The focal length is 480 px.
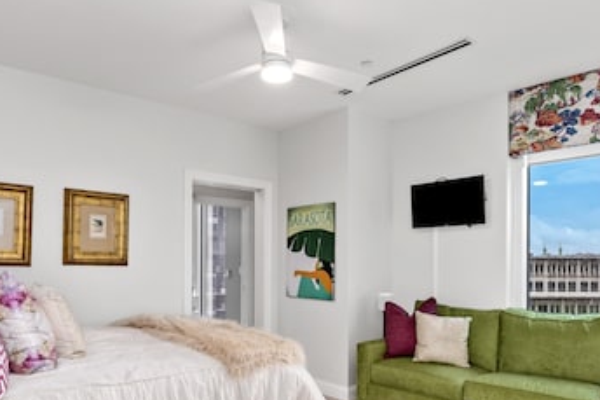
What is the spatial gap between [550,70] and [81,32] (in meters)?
3.13

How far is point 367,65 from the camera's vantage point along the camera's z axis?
11.5 feet

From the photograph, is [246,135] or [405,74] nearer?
[405,74]

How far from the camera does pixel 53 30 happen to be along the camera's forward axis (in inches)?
117

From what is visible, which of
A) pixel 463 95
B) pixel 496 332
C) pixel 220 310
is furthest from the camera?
pixel 220 310

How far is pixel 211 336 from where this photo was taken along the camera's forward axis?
2.49m

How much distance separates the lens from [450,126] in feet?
14.4

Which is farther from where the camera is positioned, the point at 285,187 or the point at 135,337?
the point at 285,187

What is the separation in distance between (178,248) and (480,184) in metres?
2.59

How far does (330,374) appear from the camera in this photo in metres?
4.25

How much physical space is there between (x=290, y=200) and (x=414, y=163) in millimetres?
1220

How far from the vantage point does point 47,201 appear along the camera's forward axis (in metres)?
3.52

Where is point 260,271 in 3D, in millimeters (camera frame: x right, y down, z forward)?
(-406, 750, 4869)

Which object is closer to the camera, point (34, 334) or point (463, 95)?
point (34, 334)

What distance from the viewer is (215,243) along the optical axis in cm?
598

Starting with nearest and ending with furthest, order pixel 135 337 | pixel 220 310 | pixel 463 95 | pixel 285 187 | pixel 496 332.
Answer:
pixel 135 337 → pixel 496 332 → pixel 463 95 → pixel 285 187 → pixel 220 310

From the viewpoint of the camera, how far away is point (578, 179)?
3.78 meters

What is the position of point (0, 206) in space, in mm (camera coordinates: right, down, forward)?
(-2070, 61, 3290)

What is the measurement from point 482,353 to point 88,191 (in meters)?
3.21

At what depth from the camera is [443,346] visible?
11.6 ft

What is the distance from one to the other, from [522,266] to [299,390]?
92.6 inches

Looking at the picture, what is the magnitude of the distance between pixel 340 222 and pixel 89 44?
2361 millimetres

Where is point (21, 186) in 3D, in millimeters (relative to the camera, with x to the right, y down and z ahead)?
(-1973, -84, 3397)
